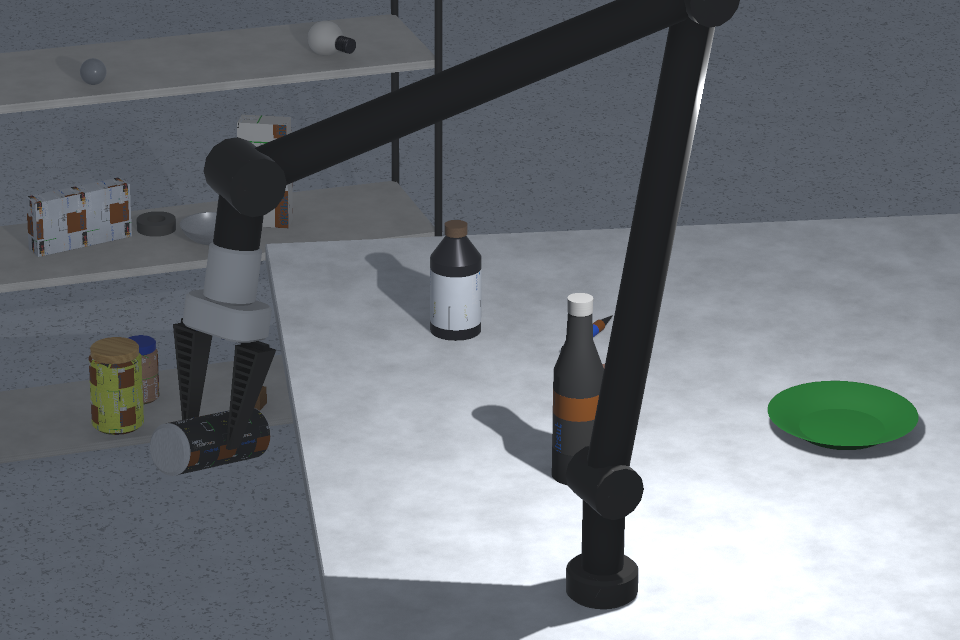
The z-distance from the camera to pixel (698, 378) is four hundred four centimetres.
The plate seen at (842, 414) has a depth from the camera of three hundred ninety-four centimetres.
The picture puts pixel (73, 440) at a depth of five hundred thirty-one centimetres.
